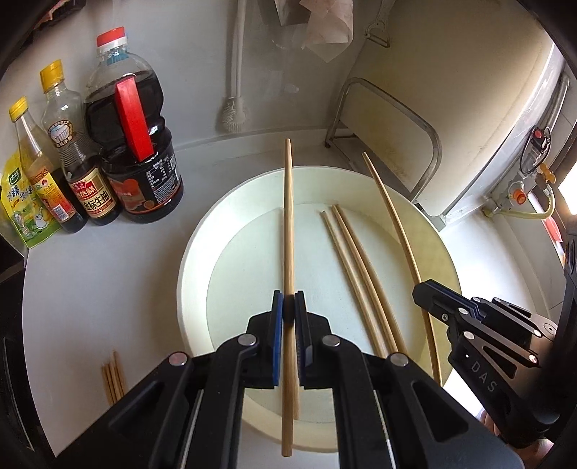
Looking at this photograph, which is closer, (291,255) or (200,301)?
(291,255)

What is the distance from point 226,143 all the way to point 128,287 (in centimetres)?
26.9

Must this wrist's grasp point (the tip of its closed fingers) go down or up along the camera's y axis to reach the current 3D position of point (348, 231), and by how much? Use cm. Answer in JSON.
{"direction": "up", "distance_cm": 4.8}

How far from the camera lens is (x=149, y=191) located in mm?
231

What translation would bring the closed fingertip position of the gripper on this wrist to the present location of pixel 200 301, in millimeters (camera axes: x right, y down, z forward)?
(-82, 22, 60)

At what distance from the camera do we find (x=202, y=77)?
230 mm

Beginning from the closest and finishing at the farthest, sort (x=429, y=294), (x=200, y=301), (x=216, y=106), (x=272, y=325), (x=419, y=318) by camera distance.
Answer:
(x=272, y=325) < (x=429, y=294) < (x=200, y=301) < (x=419, y=318) < (x=216, y=106)

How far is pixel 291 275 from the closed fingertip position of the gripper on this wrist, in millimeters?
15

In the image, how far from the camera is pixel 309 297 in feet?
0.741

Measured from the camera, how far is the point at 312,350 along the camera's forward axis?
7.5 cm

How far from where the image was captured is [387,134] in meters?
0.278

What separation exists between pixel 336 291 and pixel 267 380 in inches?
7.01

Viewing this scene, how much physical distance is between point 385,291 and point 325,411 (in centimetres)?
15.2

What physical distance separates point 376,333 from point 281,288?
0.114m

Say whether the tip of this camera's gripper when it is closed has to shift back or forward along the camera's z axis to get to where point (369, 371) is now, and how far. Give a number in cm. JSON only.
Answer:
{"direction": "back", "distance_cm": 6.4}

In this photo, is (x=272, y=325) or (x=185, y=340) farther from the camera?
(x=185, y=340)

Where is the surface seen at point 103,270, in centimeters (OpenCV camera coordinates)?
(-25.4, 3.9, 22.4)

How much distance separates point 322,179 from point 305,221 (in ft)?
0.188

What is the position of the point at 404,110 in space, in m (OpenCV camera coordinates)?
(0.155, -0.173, 0.225)

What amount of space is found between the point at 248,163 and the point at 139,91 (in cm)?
23.3

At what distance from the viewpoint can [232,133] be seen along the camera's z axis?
33.3 centimetres

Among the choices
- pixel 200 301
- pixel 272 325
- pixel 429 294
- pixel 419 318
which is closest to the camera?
pixel 272 325

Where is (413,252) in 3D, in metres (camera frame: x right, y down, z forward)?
(0.170, 0.015, 0.266)

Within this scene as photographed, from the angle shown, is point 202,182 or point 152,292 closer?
point 152,292

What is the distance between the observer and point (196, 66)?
0.212 metres

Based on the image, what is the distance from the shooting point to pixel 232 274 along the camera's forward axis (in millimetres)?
227

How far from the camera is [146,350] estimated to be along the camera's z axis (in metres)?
0.188
